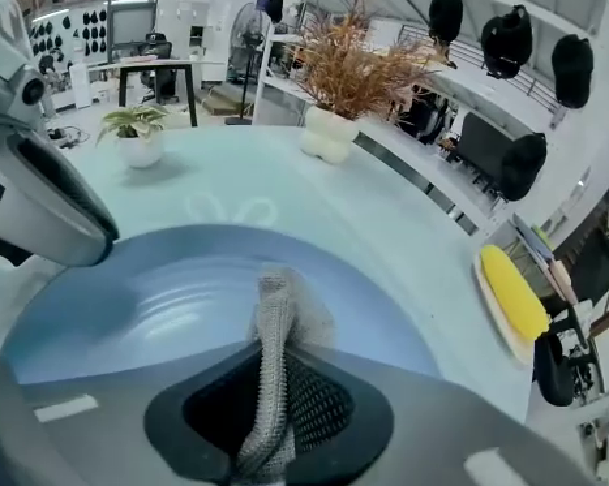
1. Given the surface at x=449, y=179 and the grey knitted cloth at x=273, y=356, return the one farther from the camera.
the surface at x=449, y=179
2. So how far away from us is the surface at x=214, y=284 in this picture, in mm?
123 mm
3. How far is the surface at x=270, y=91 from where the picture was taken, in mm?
1907 mm
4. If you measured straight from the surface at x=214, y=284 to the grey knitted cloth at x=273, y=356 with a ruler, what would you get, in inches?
2.5 in
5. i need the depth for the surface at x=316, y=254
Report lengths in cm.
13.8 cm
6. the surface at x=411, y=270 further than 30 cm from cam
nope
